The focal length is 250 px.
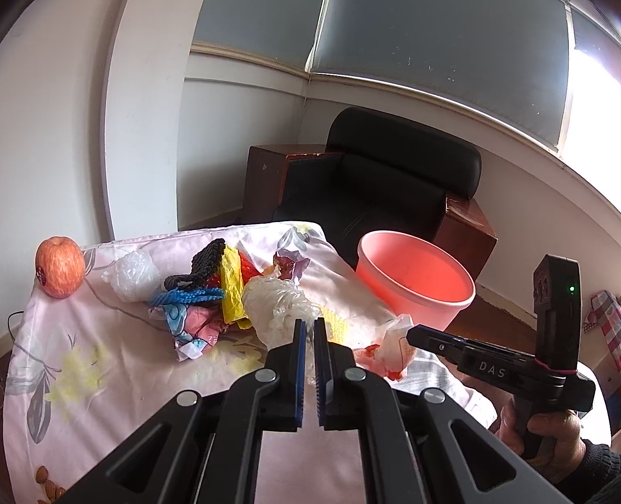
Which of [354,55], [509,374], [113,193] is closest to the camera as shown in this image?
[509,374]

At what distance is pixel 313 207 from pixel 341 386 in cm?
91.0

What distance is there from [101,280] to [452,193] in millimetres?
1232

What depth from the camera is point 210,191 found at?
126.0 cm

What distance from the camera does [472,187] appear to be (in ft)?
3.251

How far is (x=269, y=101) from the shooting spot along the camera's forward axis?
1.266 meters

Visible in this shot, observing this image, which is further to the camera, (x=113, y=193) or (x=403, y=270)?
(x=113, y=193)

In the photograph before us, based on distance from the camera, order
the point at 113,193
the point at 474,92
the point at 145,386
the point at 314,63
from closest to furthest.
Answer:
the point at 145,386 < the point at 113,193 < the point at 474,92 < the point at 314,63

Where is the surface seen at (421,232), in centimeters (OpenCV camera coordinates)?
(46.9, -8.7, 99.8)

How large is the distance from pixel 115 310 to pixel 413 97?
4.819 feet

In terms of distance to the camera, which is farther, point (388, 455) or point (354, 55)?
point (354, 55)

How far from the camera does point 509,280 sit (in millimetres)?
1175

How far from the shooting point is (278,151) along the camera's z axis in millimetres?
866

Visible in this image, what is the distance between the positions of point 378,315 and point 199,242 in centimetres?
29.0

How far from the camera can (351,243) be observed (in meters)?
0.797

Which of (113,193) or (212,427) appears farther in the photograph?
(113,193)

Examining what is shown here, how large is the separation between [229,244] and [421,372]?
33.1cm

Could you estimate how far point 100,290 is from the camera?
0.813ft

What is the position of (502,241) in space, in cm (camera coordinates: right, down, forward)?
(108.6, -7.0, 113.2)

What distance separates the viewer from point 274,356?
9.2 centimetres

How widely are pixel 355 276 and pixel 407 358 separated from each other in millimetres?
182

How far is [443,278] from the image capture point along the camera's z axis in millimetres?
465

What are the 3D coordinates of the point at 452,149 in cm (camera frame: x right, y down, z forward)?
(68.2, -50.0, 100.8)
